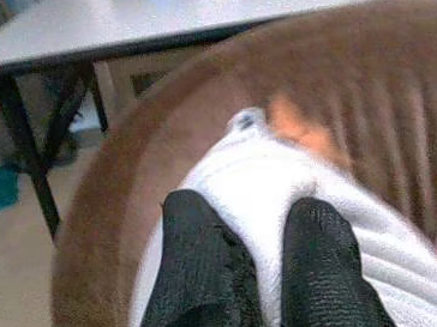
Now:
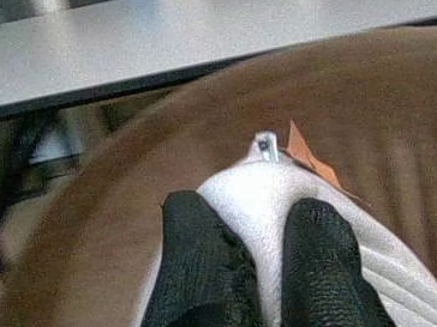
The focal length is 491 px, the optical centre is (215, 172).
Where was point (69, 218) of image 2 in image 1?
[129, 136]
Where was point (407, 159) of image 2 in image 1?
[419, 105]
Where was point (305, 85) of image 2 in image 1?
[332, 39]
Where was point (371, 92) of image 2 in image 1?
[390, 46]
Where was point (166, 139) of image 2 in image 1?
[210, 78]
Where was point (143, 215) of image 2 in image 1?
[191, 137]
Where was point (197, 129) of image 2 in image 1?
[237, 72]
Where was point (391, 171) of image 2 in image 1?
[404, 115]
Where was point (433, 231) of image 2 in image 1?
out of view
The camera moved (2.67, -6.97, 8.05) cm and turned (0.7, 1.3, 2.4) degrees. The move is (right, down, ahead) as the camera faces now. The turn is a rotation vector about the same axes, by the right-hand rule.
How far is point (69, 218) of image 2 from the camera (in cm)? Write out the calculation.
Same point in image 1: (129, 136)
Lens distortion: small
Corrected for the turn = (129, 136) rotated by (-0.7, -1.3, -2.4) degrees = (116, 146)
Shift in y = 146 − 218 = -72 px
Pixels from centre = 146 − 172 = -26 px
Depth = (focal length × move down − pixels from centre × move ahead) ÷ shift = (491 × (-6.97) − (-26) × 8.05) ÷ (-72) = (-3422.27 − (-209.3)) ÷ (-72) = -3212.97 ÷ (-72) = 44.6 cm
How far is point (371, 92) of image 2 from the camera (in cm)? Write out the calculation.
Same point in image 1: (390, 46)
Lens distortion: small
Corrected for the turn = (390, 46) rotated by (-0.7, -1.3, -2.4) degrees = (372, 46)
Shift in y = 46 − 92 = -46 px
Pixels from centre = 46 − 172 = -126 px
Depth = (focal length × move down − pixels from centre × move ahead) ÷ shift = (491 × (-6.97) − (-126) × 8.05) ÷ (-46) = (-3422.27 − (-1014.3)) ÷ (-46) = -2407.97 ÷ (-46) = 52.3 cm
